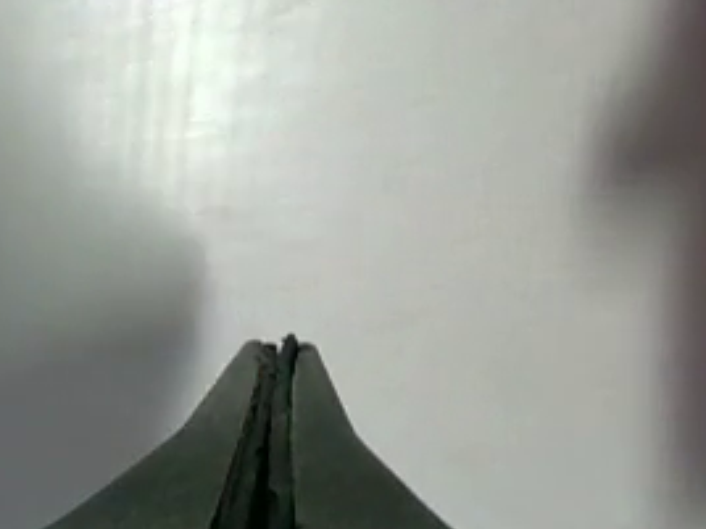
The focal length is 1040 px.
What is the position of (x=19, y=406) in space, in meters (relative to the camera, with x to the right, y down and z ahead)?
(-0.057, 0.024, 0.176)

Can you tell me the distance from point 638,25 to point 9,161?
12.1 cm

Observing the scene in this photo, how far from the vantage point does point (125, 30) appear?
0.167 meters

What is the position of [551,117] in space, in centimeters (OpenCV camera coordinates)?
(3.8, -2.8, 19.9)

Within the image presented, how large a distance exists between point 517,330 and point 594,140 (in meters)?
0.040

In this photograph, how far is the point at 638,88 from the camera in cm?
20.5

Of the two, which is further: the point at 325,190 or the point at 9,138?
the point at 325,190

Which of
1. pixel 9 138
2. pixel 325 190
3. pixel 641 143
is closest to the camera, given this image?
pixel 9 138

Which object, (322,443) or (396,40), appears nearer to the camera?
(322,443)

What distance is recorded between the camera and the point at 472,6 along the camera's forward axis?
188mm

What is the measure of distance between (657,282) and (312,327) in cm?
7.6

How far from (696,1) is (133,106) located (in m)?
0.113

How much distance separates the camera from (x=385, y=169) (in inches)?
7.46

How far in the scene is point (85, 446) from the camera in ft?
0.597

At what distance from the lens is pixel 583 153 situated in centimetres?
20.4

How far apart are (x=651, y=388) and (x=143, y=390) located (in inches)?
4.32

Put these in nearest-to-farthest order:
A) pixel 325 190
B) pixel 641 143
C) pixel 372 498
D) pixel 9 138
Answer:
pixel 372 498, pixel 9 138, pixel 325 190, pixel 641 143

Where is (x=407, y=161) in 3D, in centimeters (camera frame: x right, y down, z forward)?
(1.0, -1.9, 19.1)

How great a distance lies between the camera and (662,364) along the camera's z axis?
0.734ft

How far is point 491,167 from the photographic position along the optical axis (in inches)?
7.76

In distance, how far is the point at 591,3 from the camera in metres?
0.196

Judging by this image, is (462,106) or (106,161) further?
(462,106)
